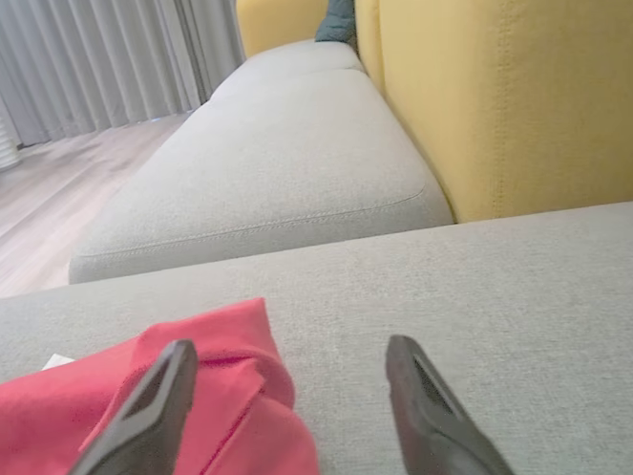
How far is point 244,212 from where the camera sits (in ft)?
2.133

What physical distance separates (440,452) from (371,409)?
176 mm

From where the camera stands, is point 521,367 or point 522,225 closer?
point 521,367

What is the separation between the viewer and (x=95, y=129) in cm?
384.0

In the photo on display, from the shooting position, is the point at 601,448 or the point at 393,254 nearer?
the point at 601,448

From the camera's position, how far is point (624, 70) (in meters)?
0.489

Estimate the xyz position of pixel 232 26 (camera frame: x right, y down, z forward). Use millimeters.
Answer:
(-607, -1487, 3582)

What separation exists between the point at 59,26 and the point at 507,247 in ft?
13.302

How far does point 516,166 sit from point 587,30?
13.8 cm

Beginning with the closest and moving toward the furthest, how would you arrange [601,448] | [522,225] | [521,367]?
[601,448] < [521,367] < [522,225]

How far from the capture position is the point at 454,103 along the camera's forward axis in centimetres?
62.9

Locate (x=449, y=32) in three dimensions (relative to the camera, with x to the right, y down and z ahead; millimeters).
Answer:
(160, -245, 627)

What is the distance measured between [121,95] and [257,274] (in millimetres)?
3788

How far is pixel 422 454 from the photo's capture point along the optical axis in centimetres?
8.0

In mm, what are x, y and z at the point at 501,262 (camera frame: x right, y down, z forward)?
(138, 20, 363)

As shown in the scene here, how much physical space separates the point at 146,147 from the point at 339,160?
2470mm

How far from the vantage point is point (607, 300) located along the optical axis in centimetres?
30.1

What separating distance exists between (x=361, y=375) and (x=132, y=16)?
3.881m

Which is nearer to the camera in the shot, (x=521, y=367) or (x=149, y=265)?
(x=521, y=367)

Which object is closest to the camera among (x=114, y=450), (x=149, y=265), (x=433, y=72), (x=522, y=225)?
(x=114, y=450)

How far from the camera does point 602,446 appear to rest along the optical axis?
207 mm

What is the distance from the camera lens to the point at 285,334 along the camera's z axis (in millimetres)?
314

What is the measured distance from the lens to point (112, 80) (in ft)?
12.137
